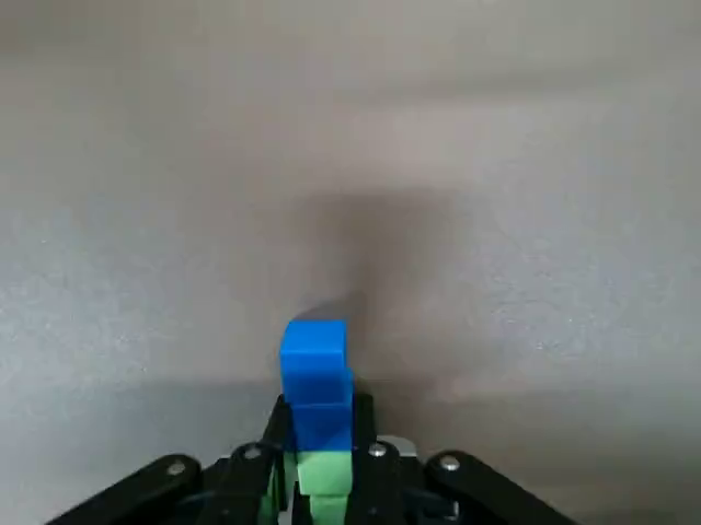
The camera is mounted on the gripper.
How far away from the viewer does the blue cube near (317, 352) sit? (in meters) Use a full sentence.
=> The distance between the lens and the blue cube near (317, 352) is 0.119 m.
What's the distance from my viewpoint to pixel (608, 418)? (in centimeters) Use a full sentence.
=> From where the picture was taken, pixel (608, 418) is about 15.4 cm away.
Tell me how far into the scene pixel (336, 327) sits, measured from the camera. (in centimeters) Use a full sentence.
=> Pixel (336, 327) has a depth from the camera of 13.0 cm.
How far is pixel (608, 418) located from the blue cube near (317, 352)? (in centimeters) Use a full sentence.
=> Going straight from pixel (608, 418) to the blue cube near (317, 352) covers 11.4 cm.
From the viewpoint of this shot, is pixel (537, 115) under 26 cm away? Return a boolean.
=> True
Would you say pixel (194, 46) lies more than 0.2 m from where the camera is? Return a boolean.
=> False
